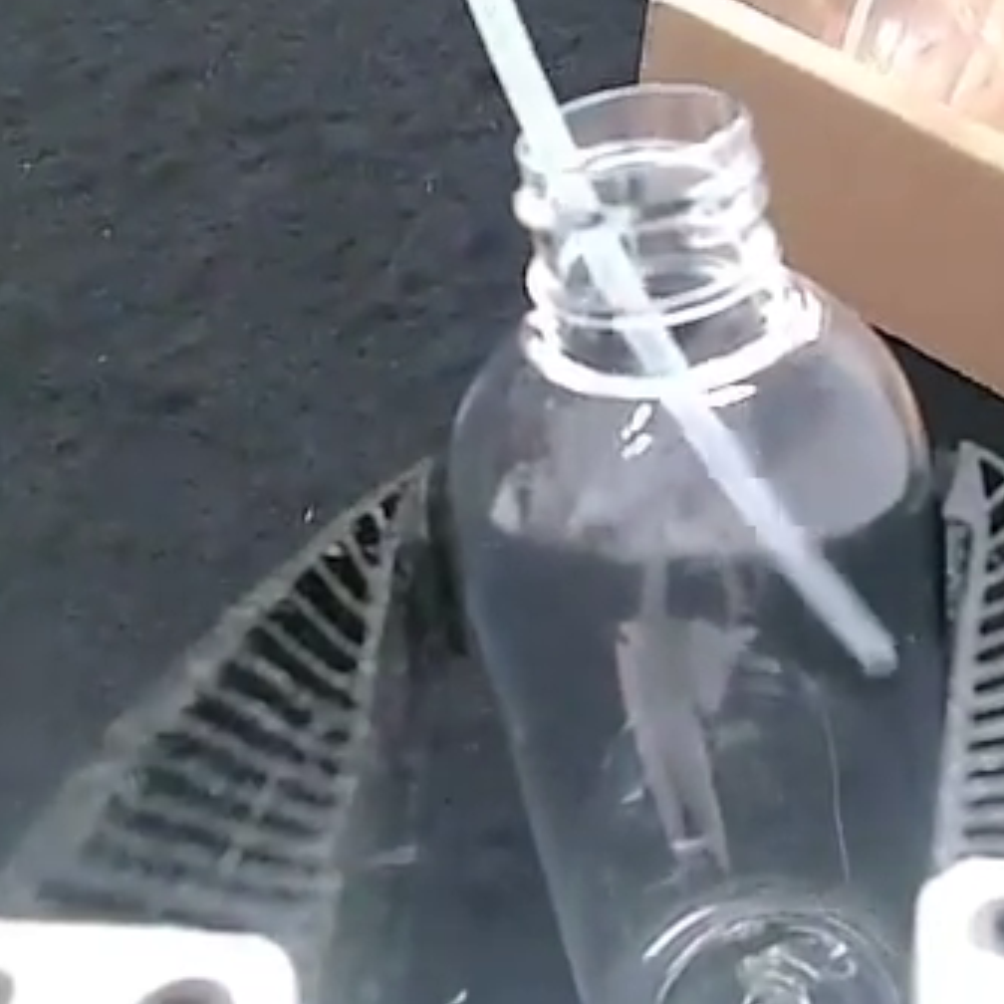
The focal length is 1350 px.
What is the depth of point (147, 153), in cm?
26.3
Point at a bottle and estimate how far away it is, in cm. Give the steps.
Pixel: (724, 781)
Endpoints: (464, 586), (938, 555)
Apparent span = √((938 - 464)² + (586 - 555)²) = 475 px
Actual span ≈ 4.3 cm
Distance = focal length · actual span / apparent span = 1350 · 4.3 / 475 = 12.2 cm
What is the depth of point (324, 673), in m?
0.106
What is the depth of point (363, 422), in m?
0.233
